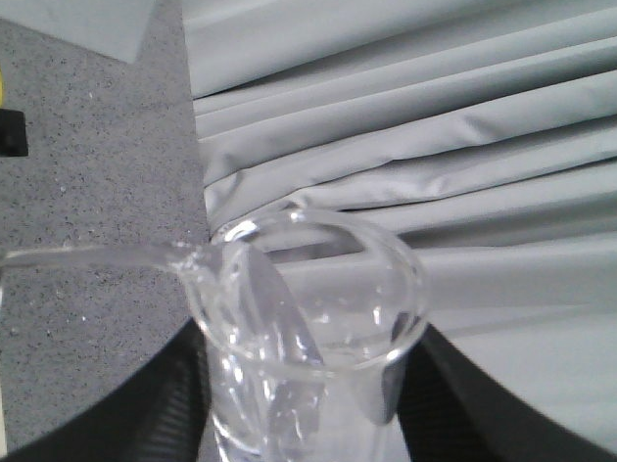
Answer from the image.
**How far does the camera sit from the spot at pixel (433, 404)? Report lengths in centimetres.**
~9.0 cm.

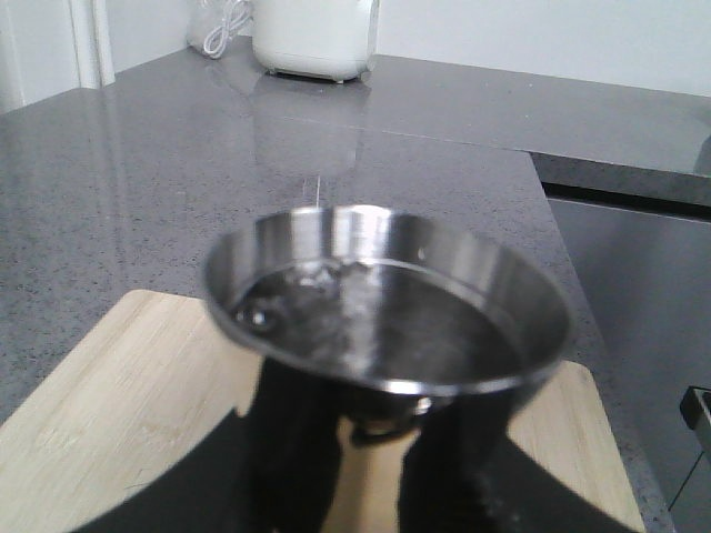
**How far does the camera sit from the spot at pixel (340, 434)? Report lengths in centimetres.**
~6.5 cm.

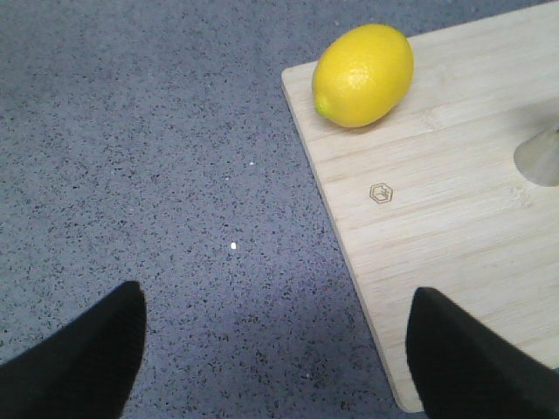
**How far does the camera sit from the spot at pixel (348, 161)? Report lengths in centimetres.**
~33.2 cm.

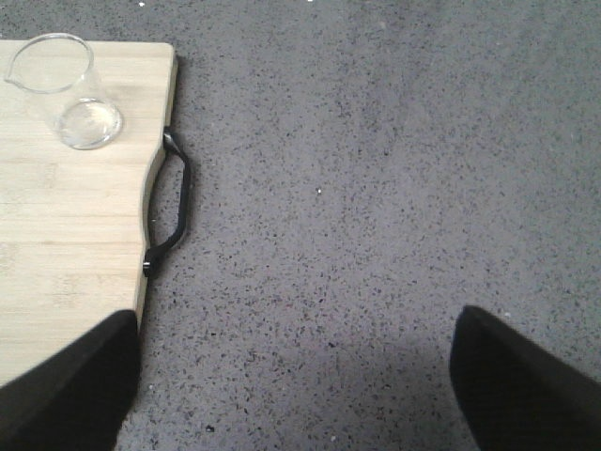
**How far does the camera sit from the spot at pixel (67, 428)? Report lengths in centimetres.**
~8.1 cm.

